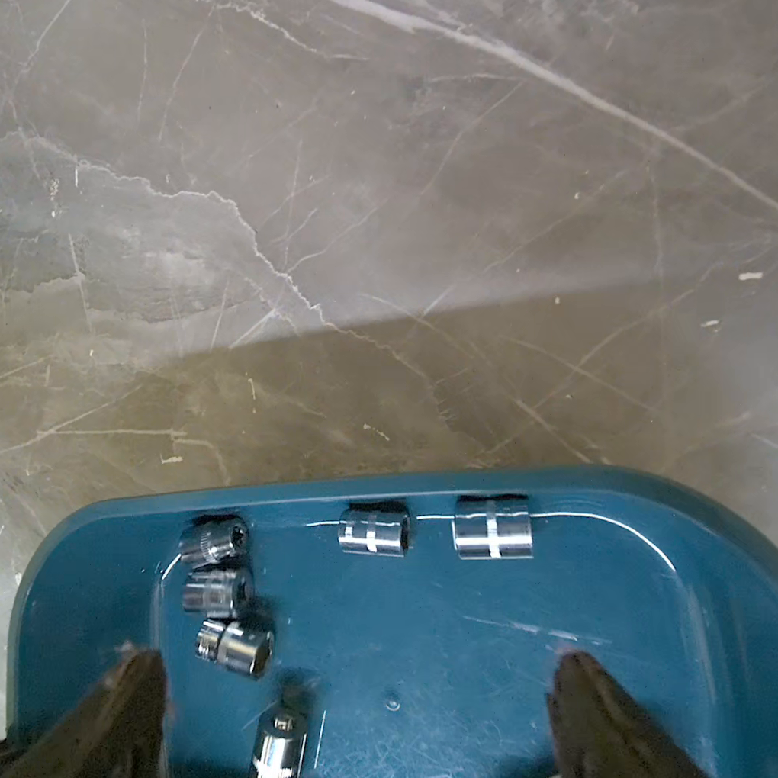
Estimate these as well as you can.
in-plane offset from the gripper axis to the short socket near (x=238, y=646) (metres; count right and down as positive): (-0.043, 0.094)
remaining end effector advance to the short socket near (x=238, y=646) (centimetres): 8.0
